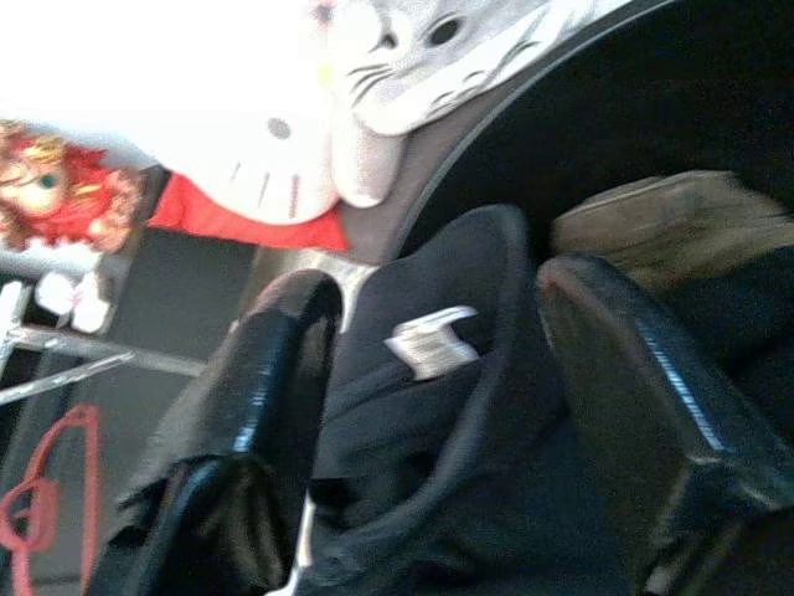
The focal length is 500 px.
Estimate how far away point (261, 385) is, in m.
0.063
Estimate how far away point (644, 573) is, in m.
0.067
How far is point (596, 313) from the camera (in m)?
0.080
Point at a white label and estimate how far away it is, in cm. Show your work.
Position in the image: (426, 342)
Edges: (427, 316), (446, 373)
Apparent size = sqrt((446 - 427)^2 + (373 - 316)^2) = 60 px
Actual size: about 2.7 cm
Distance = focal length * actual size / apparent size = 500 * 2.7 / 60 = 22.5 cm
